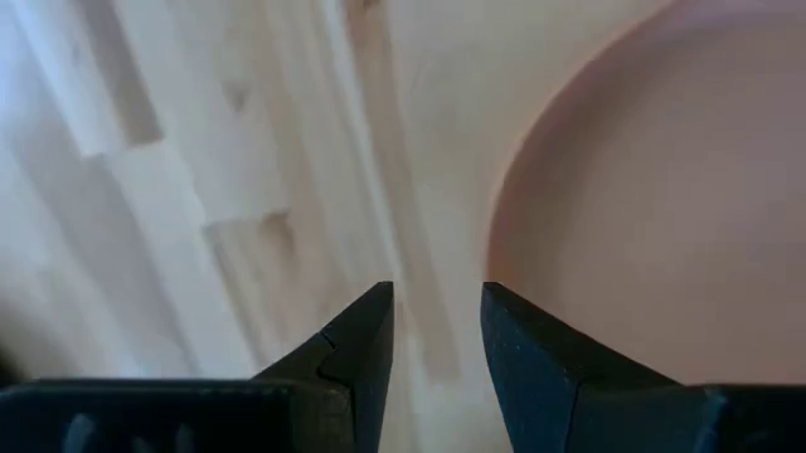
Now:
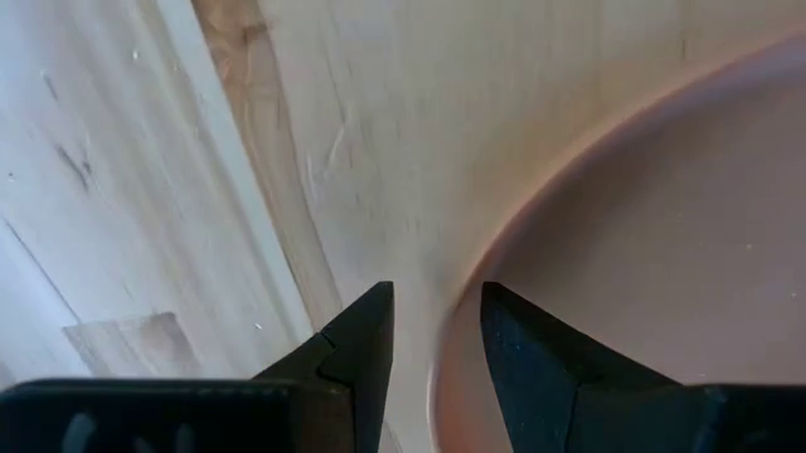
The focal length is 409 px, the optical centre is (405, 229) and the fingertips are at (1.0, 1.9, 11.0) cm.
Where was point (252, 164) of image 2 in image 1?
[361, 97]
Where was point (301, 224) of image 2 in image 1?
[393, 143]
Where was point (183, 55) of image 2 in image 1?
[326, 20]
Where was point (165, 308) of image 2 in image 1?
[281, 209]
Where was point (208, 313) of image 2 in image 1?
[314, 214]
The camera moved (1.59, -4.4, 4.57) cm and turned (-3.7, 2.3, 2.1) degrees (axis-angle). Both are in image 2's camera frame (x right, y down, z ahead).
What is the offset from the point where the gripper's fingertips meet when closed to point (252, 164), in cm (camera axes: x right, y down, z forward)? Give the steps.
In image 1: (361, 97)
Lens distortion: small
Without the rotation = (361, 97) rotated by (3.7, -2.3, -2.1) degrees = (338, 68)
Shift in y = 68 - 164 = -96 px
Pixels from centre = 68 - 229 = -161 px
Depth = (focal length * move down - pixels from centre * move ahead) / shift = (409 * (-4.4) - (-161) * 4.57) / (-96) = (-1799.6 - (-735.77)) / (-96) = -1063.83 / (-96) = 11.1 cm
Right of the camera = (x - centre x) * depth / focal length = (252 - 405) * 11.1 / 409 = -4.2 cm
Down from the camera = (y - centre y) * depth / focal length = (164 - 229) * 11.1 / 409 = -1.8 cm
From the fingertips = (right, down, depth) - fingertips = (-4.2, -1.8, 11.1) - (1.0, 1.9, 11.0) = (-5.2, -3.7, 0.1) cm
Would the fingertips close on that exact spot? no
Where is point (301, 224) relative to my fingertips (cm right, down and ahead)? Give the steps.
In image 1: (393, 143)
Lens distortion: small
Without the rotation = (393, 143) rotated by (3.7, -2.3, -2.1) degrees = (373, 116)
Shift in y = 116 - 224 = -108 px
Pixels from centre = 116 - 229 = -113 px
Depth = (focal length * move down - pixels from centre * move ahead) / shift = (409 * (-4.4) - (-113) * 4.57) / (-108) = (-1799.6 - (-516.41)) / (-108) = -1283.19 / (-108) = 11.9 cm
Right of the camera = (x - centre x) * depth / focal length = (301 - 405) * 11.9 / 409 = -3.0 cm
Down from the camera = (y - centre y) * depth / focal length = (224 - 229) * 11.9 / 409 = -0.1 cm
From the fingertips = (right, down, depth) - fingertips = (-3.0, -0.1, 11.9) - (1.0, 1.9, 11.0) = (-4.0, -2.0, 0.9) cm
Would the fingertips close on that exact spot? no
